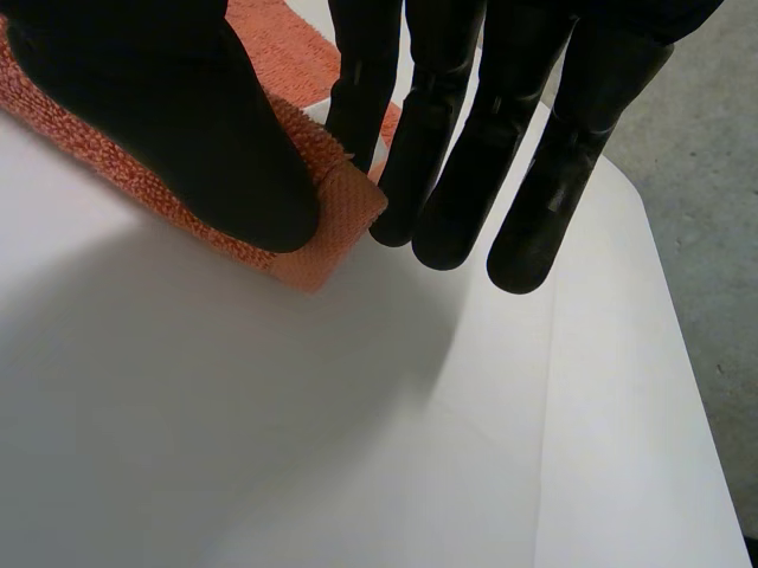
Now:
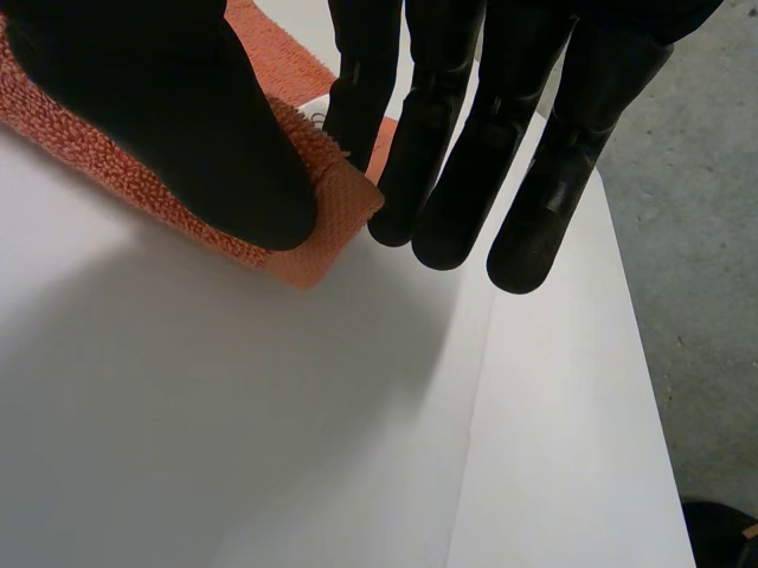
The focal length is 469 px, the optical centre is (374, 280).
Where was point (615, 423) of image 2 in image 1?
[677, 466]
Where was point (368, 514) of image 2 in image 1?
out of view
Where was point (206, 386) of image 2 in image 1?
[285, 433]
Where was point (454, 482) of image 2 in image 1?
[527, 535]
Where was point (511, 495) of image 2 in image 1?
[582, 548]
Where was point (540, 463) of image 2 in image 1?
[608, 512]
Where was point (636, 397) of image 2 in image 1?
[695, 437]
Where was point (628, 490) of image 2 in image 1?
[696, 542]
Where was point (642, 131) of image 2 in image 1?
[685, 153]
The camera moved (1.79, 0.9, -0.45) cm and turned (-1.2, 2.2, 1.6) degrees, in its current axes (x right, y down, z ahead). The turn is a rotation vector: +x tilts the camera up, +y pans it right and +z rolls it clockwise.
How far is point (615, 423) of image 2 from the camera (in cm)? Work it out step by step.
Same point in image 1: (677, 466)
Lens distortion: small
Without the rotation = (677, 466) rotated by (1.2, -2.2, -1.6) degrees = (655, 443)
Parallax in x = 655 - 615 = 40 px
Pixels from centre = 655 - 374 = 281 px
Depth = (focal length * move right - pixels from centre * move ahead) / parallax = (469 * 1.79 - 281 * (-0.45)) / 40 = (839.51 - (-126.45)) / 40 = 965.96 / 40 = 24.1 cm
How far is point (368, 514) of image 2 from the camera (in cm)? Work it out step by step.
Same point in image 1: out of view, so can't triangulate
Estimated depth: about 12.7 cm
